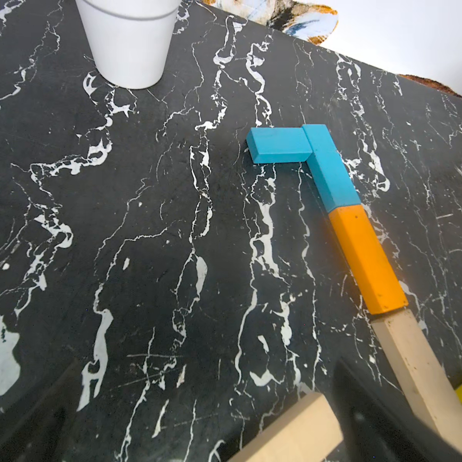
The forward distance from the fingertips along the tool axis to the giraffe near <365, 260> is 0.115 meters.
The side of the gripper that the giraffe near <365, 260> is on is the right.
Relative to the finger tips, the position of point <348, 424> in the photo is lower.
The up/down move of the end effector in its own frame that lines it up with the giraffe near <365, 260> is 0.033 meters down.
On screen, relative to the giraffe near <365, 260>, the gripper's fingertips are lower.
